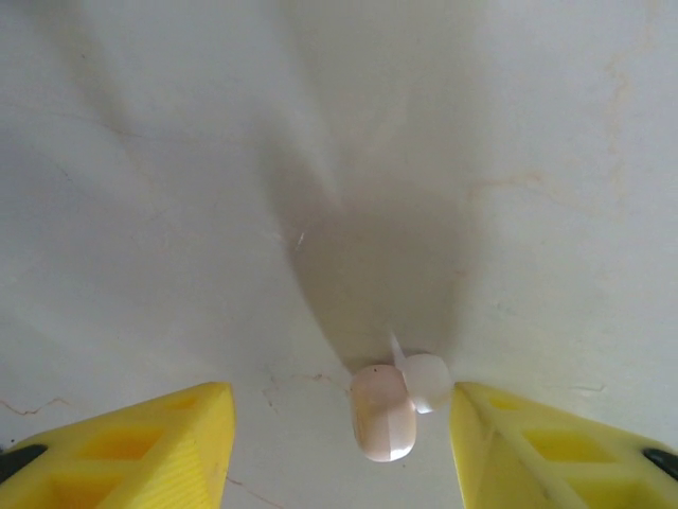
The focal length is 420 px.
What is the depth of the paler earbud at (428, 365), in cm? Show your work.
Physical span ~ 1.1 cm
Opposite edges: (403, 377), (443, 359)
Apparent span = sqrt((443 - 403)**2 + (377 - 359)**2) = 44 px
Depth = focal length * physical span / apparent span = 420 * 1.1 / 44 = 10.5 cm
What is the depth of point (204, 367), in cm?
11.6
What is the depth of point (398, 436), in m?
0.090
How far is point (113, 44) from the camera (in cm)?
9.4
